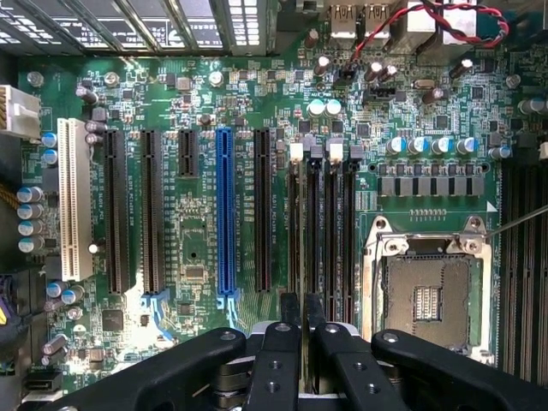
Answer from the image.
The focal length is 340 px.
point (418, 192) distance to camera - 19 cm
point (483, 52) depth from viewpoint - 19 cm
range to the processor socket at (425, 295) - 20 cm
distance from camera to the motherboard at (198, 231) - 19 cm
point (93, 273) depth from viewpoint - 19 cm
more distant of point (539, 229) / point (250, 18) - point (539, 229)
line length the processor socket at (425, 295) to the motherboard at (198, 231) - 14 cm
